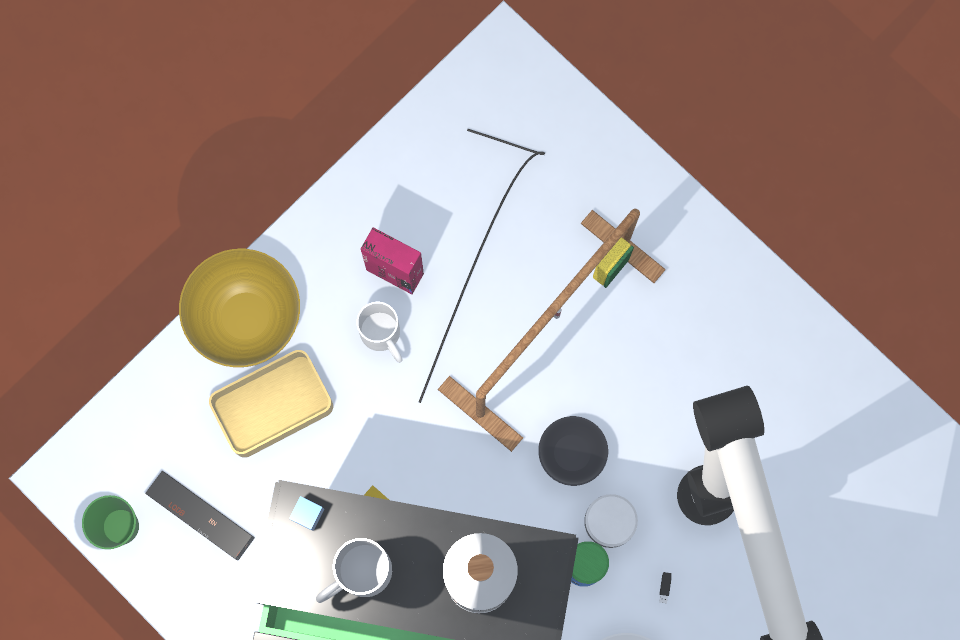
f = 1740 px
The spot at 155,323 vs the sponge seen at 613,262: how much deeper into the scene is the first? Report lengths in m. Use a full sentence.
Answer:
The range offset of the spot at 155,323 beyond the sponge seen at 613,262 is 0.80 m.
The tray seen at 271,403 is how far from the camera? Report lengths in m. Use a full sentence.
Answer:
The camera sees the tray seen at 271,403 at a depth of 2.89 m.
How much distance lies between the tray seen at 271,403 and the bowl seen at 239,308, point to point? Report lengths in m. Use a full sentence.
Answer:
The distance from the tray seen at 271,403 to the bowl seen at 239,308 is 0.17 m.
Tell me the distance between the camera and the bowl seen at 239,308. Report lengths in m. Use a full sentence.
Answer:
The bowl seen at 239,308 sits 2.91 m from the camera.
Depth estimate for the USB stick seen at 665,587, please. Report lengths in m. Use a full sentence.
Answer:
The USB stick seen at 665,587 sits 2.83 m from the camera.
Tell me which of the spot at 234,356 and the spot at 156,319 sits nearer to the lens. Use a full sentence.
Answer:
For the spot at 234,356 versus the spot at 156,319, closer to the camera is the spot at 234,356.
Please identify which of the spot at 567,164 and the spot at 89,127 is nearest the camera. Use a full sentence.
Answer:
Of the spot at 567,164 and the spot at 89,127, the lower depth value goes to the spot at 567,164.
